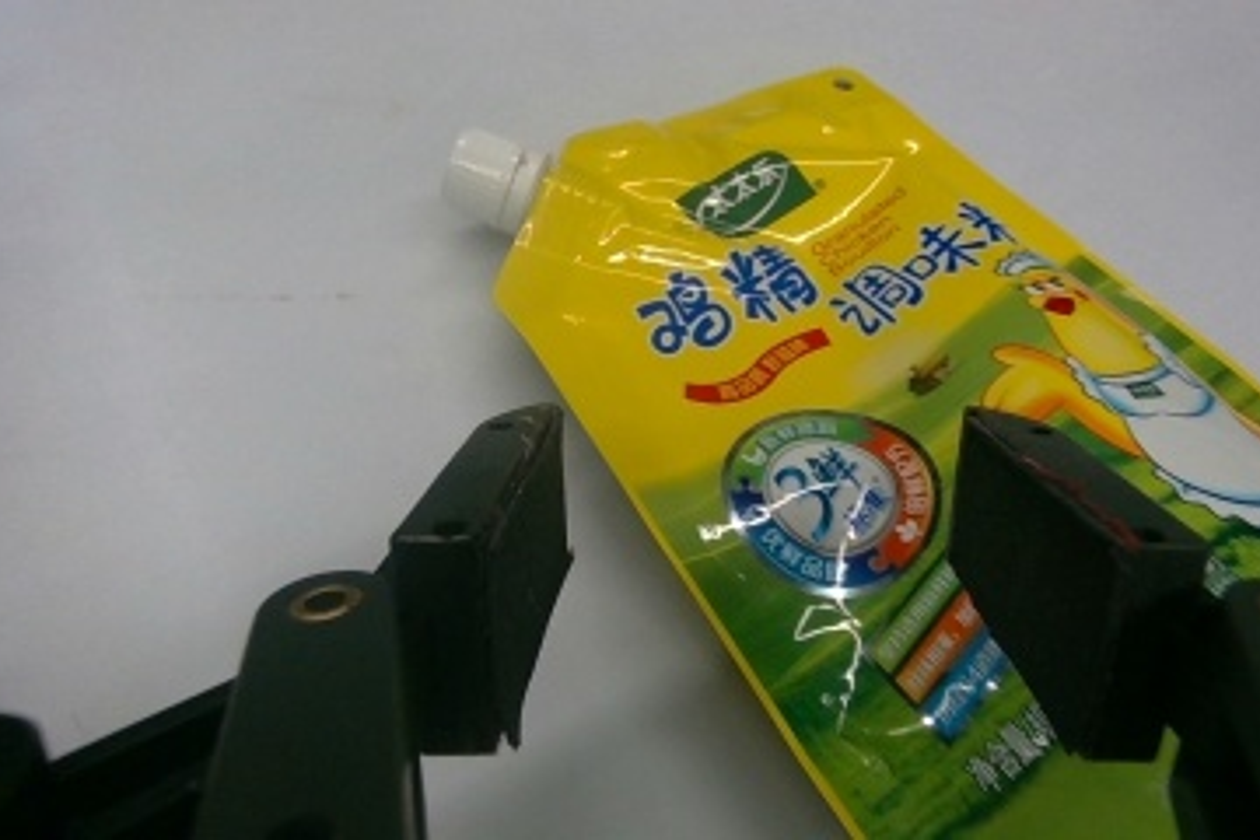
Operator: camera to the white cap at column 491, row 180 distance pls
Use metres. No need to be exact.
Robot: It's about 0.18m away.
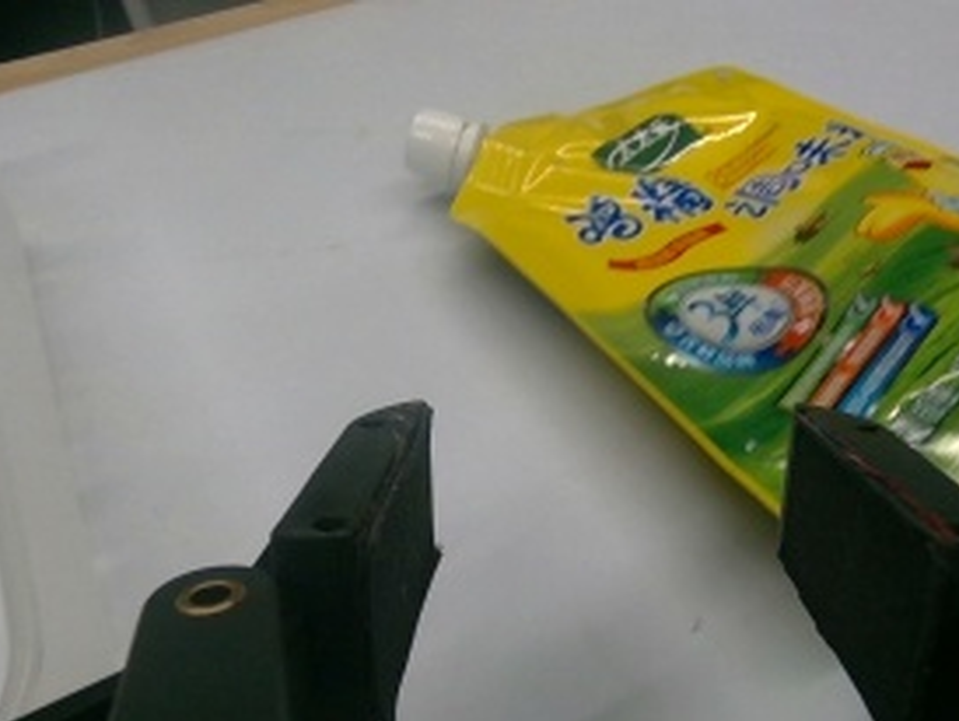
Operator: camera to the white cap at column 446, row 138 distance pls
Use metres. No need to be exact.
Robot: It's about 0.23m away.
